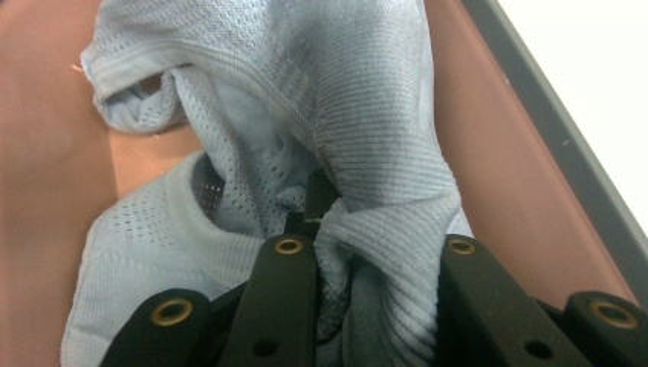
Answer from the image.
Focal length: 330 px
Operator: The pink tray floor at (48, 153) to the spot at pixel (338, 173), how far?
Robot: 12.9cm
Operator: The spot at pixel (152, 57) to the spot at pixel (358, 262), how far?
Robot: 11.3cm
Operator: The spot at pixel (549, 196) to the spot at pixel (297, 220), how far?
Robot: 9.9cm
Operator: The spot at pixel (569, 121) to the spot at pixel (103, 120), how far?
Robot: 22.3cm
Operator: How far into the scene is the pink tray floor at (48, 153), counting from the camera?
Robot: 13.5cm
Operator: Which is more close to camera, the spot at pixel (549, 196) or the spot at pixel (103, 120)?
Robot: the spot at pixel (549, 196)
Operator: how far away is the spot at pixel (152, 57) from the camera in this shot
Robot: 12.8cm
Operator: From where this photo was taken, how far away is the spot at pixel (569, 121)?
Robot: 11.6cm
